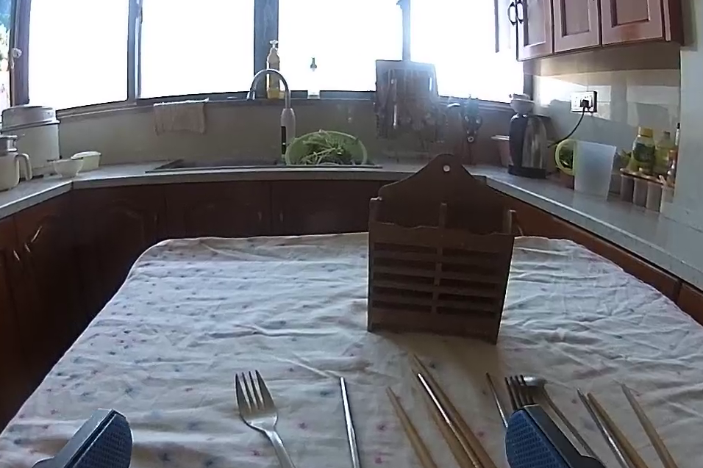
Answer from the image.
Give me the direct distance from the wooden holder near <441, 230> to the rice cooker near <33, 123>. (Unit: millimeters)
1747
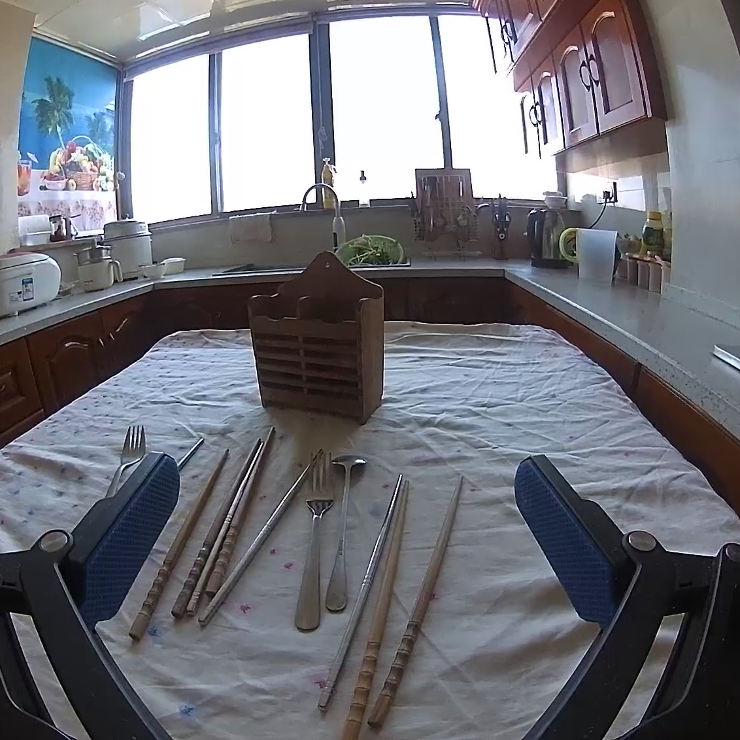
Give me the direct distance from the wooden utensil holder near <316, 334> to the sink tap near <338, 221>. (Unit: millimeters)
1489
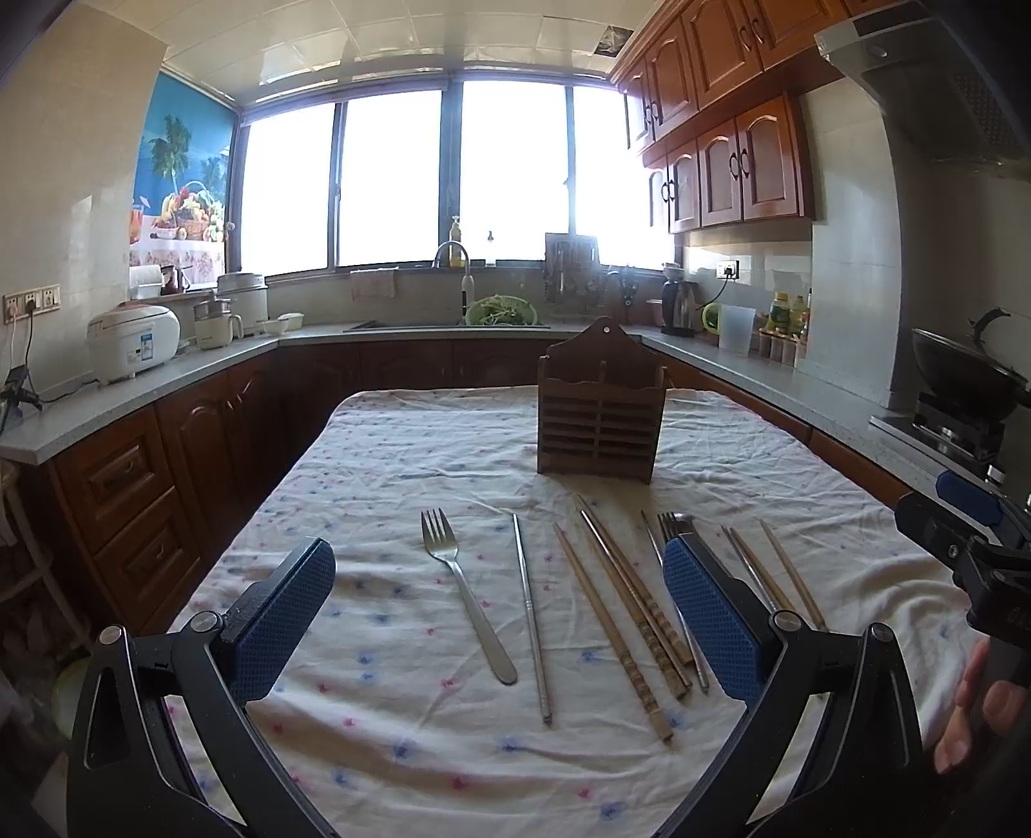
Give me the direct distance from the fork near <438, 536> to the rice cooker near <245, 289>. (Unit: millimeters)
1732
